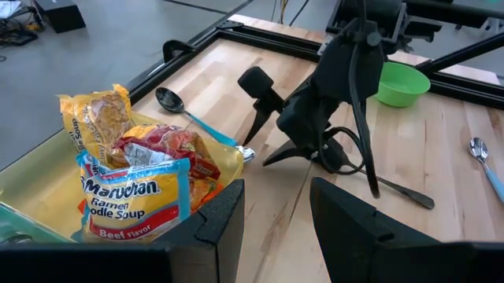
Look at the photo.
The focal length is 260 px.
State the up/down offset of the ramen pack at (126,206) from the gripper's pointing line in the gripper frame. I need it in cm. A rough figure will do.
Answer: 8cm down
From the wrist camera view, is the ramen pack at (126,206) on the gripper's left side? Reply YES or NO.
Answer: YES
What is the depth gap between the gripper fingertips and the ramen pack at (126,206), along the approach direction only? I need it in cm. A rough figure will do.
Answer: 11cm
